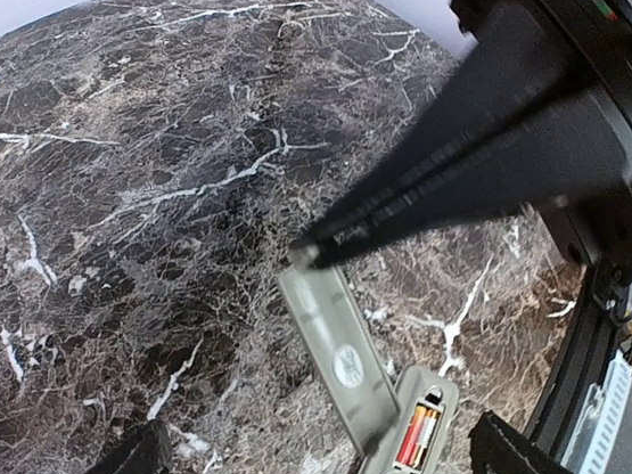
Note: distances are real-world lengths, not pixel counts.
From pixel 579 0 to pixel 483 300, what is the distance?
0.303 metres

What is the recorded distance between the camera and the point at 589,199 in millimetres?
102

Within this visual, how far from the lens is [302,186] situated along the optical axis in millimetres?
337

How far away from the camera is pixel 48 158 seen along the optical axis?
0.278 m

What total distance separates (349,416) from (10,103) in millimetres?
412

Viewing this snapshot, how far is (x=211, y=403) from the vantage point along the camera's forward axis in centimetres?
22.9

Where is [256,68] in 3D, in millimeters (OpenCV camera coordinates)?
(-65, -186, 402)

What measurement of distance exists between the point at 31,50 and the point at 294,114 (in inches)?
12.76

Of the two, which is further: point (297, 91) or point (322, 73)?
point (322, 73)

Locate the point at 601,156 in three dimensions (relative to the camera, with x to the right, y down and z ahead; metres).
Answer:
(0.058, -0.016, 0.064)

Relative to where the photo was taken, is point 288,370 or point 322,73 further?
point 322,73

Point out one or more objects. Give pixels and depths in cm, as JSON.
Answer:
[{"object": "reddish batteries", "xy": [413, 433], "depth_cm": 23.4}, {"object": "remote control", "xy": [409, 466], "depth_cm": 22.1}, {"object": "cover", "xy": [335, 349], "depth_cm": 9.9}]

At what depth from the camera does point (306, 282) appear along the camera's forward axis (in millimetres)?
99

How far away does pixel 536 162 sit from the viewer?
0.230ft

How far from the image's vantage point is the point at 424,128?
0.079 m

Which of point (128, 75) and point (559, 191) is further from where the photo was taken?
point (128, 75)

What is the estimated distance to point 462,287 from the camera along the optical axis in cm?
33.0

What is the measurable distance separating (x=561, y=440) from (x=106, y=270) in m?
0.411
